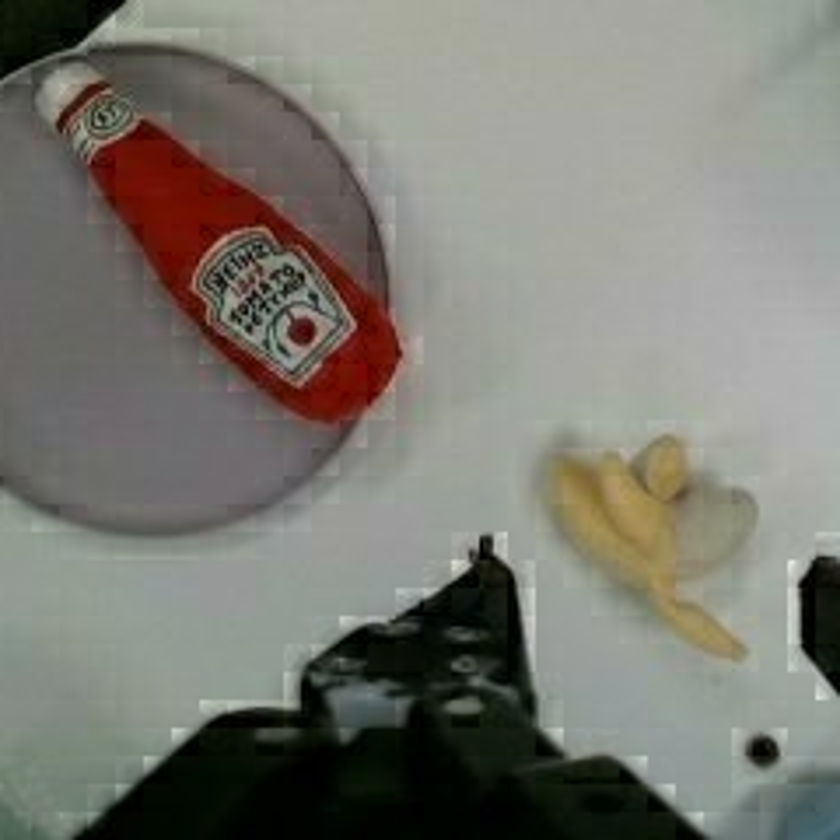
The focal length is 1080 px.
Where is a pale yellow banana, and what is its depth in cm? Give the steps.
Position in the image: (635, 516)
Edge pixels: (626, 582), (711, 484)
Span in the image = sqrt((711 - 626)^2 + (582 - 484)^2) = 130 px
Actual span: about 6.9 cm
Depth = focal length * actual span / span in the image = 1080 * 6.9 / 130 = 57.3 cm
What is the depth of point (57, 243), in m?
0.552
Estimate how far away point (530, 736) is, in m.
0.106
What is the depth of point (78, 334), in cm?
55.7
